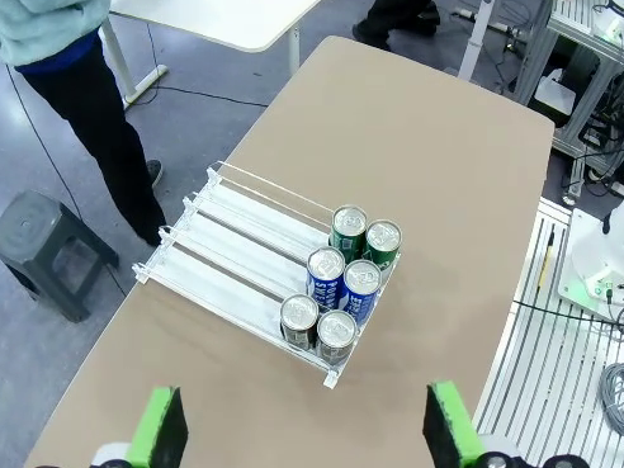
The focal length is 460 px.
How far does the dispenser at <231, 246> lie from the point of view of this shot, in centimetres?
Depth: 77.5 cm.

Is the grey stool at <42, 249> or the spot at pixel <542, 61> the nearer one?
The grey stool at <42, 249>, by the look of it.

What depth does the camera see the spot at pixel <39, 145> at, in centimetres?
That's 207.3 cm.

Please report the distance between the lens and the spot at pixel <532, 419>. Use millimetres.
It's about 762 mm away.

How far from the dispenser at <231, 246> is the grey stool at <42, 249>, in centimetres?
Somewhere around 91.9 cm.

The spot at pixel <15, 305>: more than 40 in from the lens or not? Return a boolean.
True

